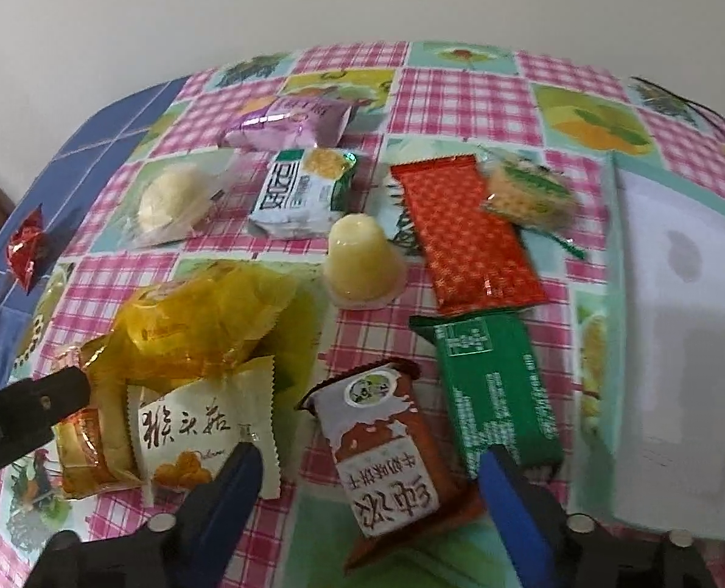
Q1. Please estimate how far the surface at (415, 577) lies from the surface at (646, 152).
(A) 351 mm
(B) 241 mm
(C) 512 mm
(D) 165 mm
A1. (A)

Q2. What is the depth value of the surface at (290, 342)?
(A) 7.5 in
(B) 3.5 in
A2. (A)

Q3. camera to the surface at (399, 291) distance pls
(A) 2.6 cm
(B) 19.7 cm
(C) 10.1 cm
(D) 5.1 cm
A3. (B)

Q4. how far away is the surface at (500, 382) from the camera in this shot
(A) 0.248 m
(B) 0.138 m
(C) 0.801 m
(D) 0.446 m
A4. (B)

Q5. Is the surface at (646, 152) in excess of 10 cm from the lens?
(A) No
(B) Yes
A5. (B)

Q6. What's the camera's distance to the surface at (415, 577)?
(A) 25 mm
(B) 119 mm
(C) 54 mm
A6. (B)

